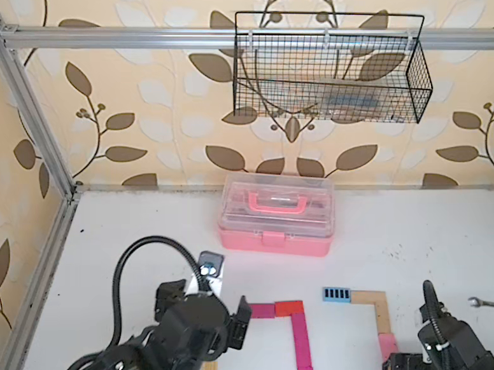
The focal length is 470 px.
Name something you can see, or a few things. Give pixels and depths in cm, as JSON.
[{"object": "wooden block horizontal", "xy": [377, 297], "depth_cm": 102.0}, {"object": "red block", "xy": [285, 309], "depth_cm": 99.3}, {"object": "magenta block", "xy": [302, 354], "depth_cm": 92.9}, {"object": "magenta block", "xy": [300, 331], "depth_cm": 97.0}, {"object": "wooden dotted block", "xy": [384, 322], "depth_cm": 98.0}, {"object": "pink plastic storage box", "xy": [279, 215], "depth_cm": 101.4}]
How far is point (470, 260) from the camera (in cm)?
110.4
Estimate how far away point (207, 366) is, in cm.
90.7
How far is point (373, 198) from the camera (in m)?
1.217
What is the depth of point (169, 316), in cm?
52.6
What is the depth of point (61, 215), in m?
1.243
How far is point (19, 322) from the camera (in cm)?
104.5
